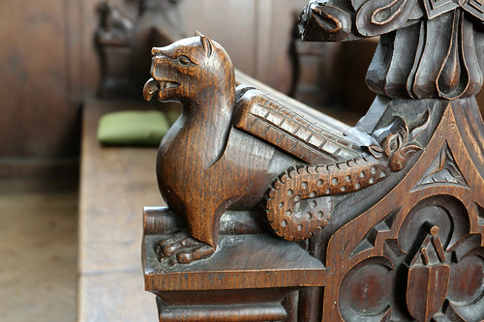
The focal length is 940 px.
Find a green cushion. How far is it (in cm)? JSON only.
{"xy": [133, 128], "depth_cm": 403.8}
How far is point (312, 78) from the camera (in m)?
5.415
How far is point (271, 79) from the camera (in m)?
5.494
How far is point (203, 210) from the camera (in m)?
1.421
